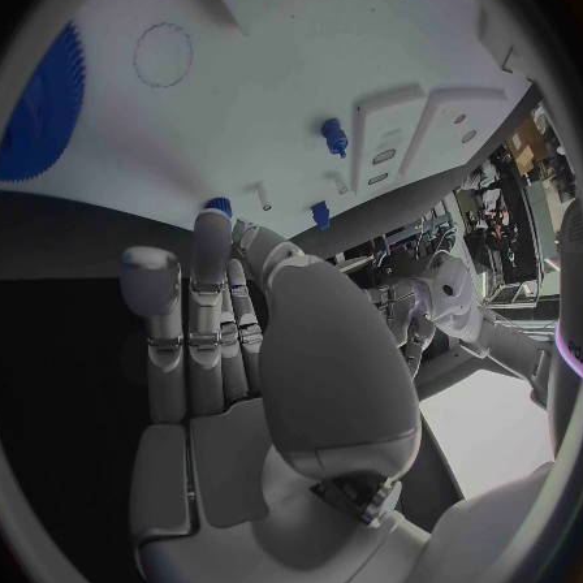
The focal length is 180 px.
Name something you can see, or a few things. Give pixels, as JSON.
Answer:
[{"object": "blue gear", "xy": [43, 106]}]

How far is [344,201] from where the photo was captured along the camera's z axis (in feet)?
0.703

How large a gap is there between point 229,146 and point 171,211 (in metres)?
0.062

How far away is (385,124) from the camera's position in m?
0.093

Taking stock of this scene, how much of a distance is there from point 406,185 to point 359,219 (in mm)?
109

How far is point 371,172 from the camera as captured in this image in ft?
0.495

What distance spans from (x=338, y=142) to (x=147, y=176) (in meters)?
0.116

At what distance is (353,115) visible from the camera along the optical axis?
0.297 ft

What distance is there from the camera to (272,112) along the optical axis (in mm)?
75

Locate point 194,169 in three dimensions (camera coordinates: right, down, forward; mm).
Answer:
(-58, -60, 87)

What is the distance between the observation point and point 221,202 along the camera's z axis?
4.81 inches

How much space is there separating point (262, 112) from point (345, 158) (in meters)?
0.088

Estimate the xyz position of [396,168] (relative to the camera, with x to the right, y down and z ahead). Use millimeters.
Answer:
(118, -109, 158)

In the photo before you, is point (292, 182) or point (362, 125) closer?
point (362, 125)

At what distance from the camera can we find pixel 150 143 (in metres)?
0.056

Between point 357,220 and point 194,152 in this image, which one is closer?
point 194,152

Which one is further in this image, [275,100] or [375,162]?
[375,162]

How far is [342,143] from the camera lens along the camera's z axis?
0.309ft
